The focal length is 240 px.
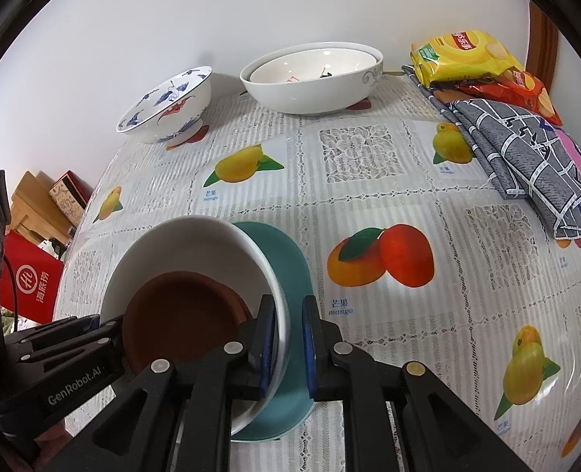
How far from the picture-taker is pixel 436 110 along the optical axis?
25.0 centimetres

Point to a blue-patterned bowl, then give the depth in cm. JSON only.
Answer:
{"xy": [170, 107], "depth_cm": 24.6}

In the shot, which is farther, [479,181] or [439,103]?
[439,103]

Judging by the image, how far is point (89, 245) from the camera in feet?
0.88

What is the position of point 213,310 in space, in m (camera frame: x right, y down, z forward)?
(-0.040, 0.038, 0.114)

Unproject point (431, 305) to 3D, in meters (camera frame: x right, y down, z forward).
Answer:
(0.100, 0.049, 0.142)

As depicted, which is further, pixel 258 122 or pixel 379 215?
pixel 258 122

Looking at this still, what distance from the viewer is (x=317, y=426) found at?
0.387ft

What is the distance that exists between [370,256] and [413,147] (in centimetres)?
14.1

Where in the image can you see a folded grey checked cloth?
[524,153]

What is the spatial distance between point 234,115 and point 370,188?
10.09 inches

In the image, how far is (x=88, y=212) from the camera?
320 millimetres

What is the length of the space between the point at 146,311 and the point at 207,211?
146 millimetres

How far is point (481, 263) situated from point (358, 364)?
0.504 ft

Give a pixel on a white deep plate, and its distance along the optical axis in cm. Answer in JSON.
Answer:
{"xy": [193, 242], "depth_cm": 13.5}

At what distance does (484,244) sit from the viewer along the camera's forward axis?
5.94 inches

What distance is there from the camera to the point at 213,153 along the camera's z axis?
0.943 feet

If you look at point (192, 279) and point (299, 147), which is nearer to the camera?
point (192, 279)

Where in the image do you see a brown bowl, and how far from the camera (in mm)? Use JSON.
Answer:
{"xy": [181, 319], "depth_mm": 112}

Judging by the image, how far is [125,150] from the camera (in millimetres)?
398

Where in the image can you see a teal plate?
[289, 265]

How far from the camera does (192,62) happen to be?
32.6cm
